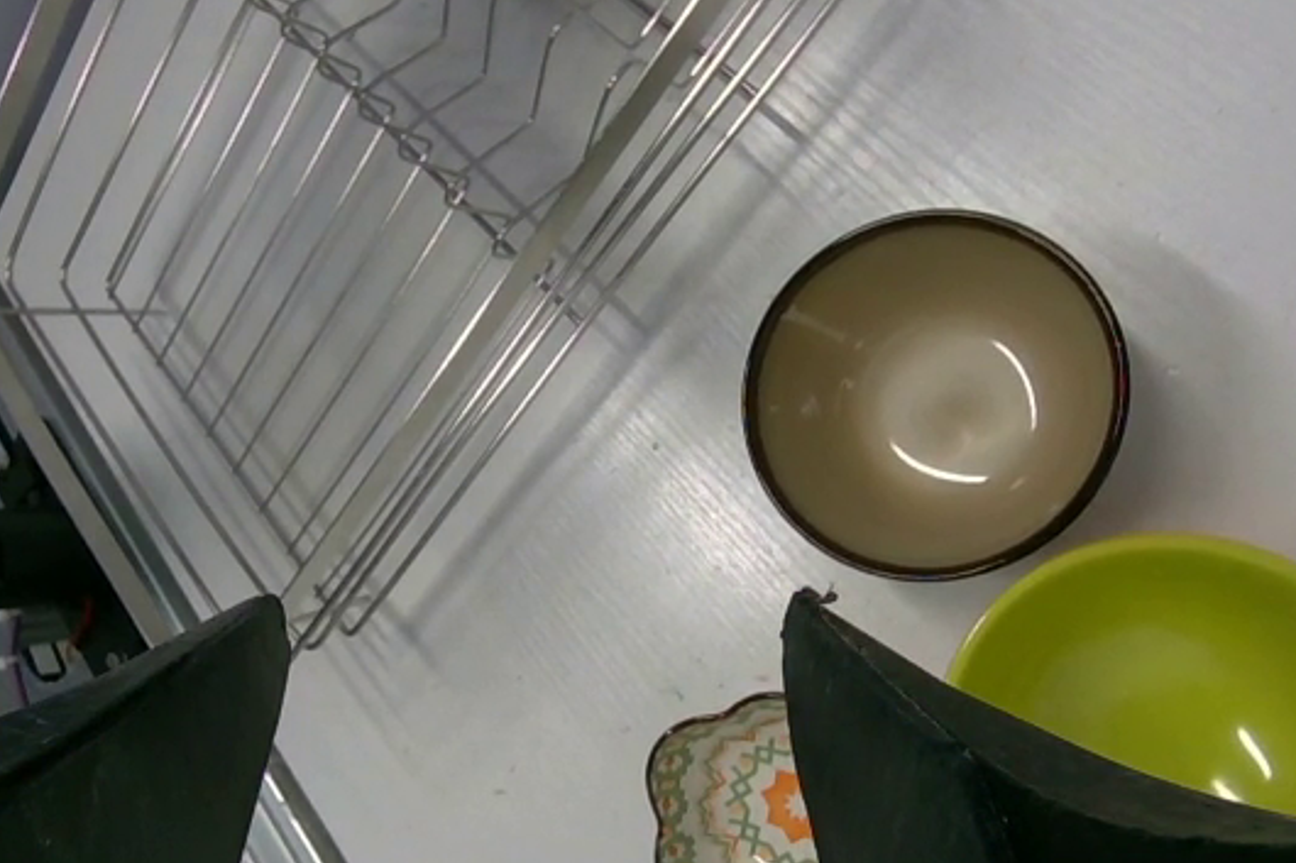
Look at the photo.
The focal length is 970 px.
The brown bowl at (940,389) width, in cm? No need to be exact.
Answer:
around 11 centimeters
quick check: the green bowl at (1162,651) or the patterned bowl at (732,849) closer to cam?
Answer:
the green bowl
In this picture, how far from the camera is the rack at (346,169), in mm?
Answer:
around 494 millimeters
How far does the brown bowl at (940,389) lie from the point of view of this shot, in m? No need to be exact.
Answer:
around 0.33 meters
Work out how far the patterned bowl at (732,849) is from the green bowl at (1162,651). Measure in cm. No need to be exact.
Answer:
around 18 centimeters
